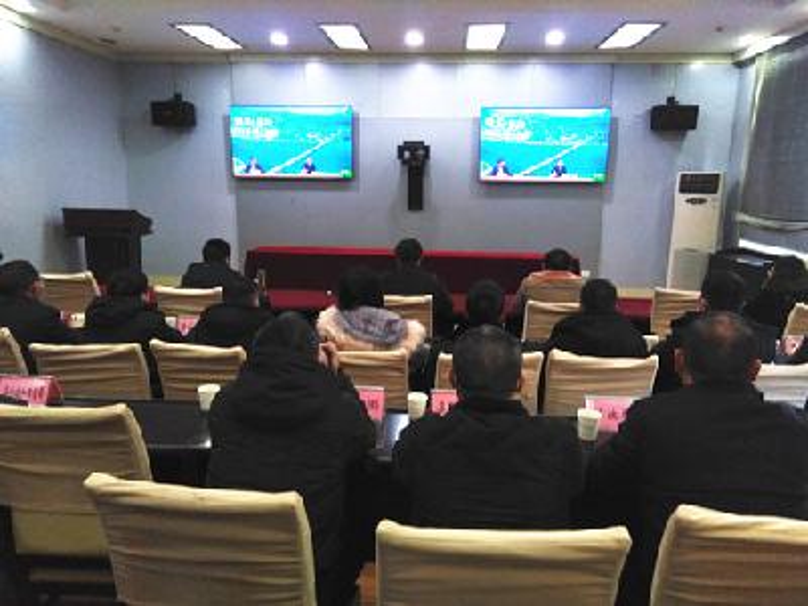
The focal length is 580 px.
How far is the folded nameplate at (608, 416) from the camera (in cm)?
198.5
